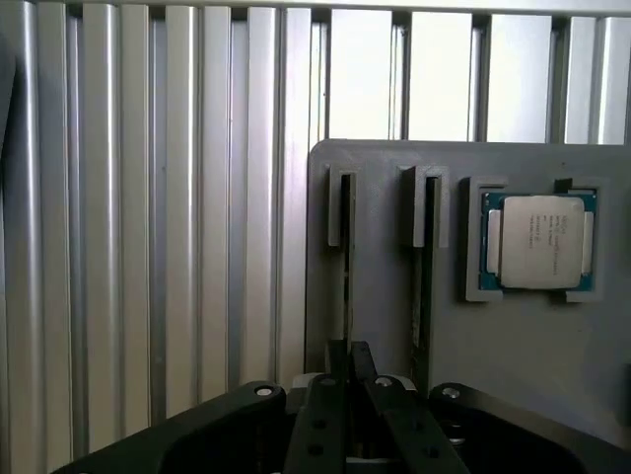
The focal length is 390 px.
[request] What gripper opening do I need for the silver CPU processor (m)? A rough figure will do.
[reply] 0.05
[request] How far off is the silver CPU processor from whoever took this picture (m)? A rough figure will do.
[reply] 0.17
